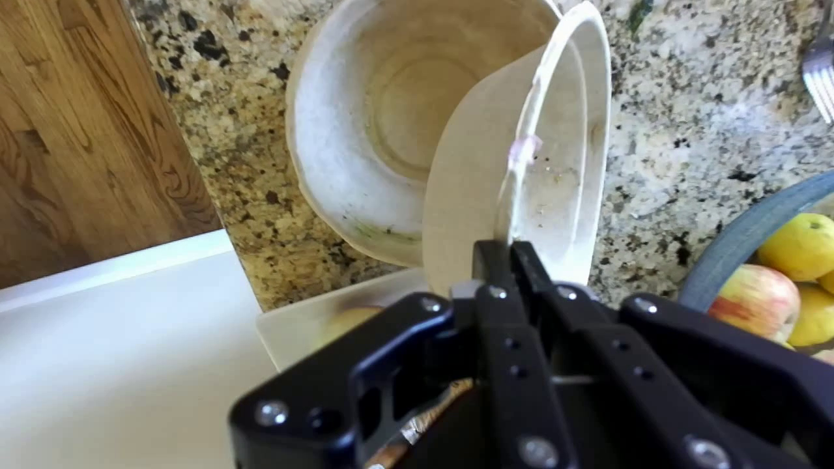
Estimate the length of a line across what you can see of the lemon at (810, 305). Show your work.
Physical size ≈ 5.5 cm
Edge pixels: (810, 284), (810, 344)
Apparent size = 344 - 284 = 60 px
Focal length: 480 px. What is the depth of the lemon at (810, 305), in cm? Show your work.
Depth = focal length * physical size / apparent size = 480 * 5.5 / 60 = 44.0 cm
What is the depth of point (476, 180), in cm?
18.5
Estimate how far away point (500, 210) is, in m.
0.167
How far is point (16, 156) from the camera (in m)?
1.225
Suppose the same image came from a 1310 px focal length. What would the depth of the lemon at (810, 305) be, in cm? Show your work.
Depth = focal length * physical size / apparent size = 1310 * 5.5 / 60 = 120.1 cm
